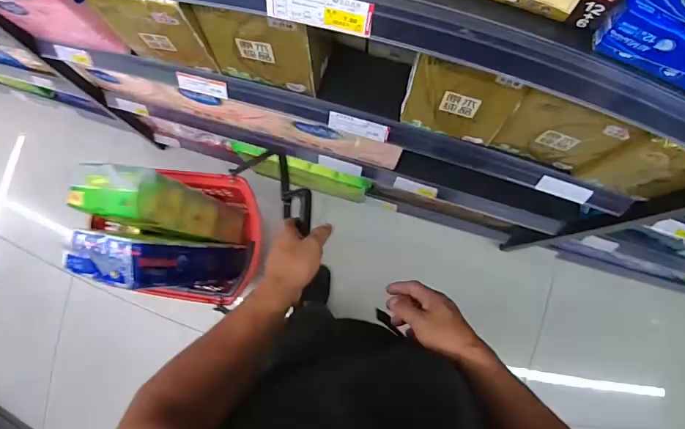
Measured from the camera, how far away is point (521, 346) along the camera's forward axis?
1742 millimetres

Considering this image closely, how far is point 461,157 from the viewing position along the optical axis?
26.96 inches

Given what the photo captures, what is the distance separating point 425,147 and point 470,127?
0.318ft

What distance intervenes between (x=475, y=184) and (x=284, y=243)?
54.6 centimetres

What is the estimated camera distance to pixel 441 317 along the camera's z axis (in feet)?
1.718

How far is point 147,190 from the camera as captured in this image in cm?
81.8

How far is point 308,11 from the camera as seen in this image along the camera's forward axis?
1.260 ft

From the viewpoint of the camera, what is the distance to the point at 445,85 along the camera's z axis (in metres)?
0.522

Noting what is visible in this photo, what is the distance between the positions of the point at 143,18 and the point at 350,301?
1.831 m

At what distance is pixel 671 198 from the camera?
22.53 inches

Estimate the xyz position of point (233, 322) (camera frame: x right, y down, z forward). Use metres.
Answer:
(-0.110, 0.110, 0.441)

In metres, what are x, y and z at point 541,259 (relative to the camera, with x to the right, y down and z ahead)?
(0.633, 0.151, 1.341)

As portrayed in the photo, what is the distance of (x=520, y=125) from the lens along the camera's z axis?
22.24 inches

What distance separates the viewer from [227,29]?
53.5 cm

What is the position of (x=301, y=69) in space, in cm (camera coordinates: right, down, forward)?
(-5.6, -19.9, 60.1)

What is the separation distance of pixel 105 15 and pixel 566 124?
64.1cm
